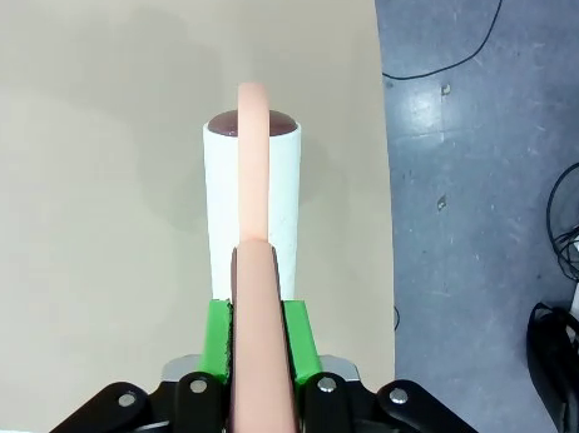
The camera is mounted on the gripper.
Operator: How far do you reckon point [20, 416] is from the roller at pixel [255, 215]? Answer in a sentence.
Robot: My estimate is 42.3 centimeters.
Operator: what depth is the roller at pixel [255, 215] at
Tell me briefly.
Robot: Looks like 18.4 centimeters.
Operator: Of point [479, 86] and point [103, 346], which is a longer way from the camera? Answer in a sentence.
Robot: Point [479, 86] lies farther out.
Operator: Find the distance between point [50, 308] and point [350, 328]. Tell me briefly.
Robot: Roughly 25.2 centimeters.
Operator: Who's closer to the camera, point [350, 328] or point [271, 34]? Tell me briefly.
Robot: Closer: point [271, 34]
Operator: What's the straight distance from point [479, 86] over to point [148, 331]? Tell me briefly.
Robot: approx 107.4 centimeters
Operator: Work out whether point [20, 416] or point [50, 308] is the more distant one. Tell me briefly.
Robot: Point [20, 416], I'd say.
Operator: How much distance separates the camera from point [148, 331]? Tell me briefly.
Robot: About 35.6 centimeters.
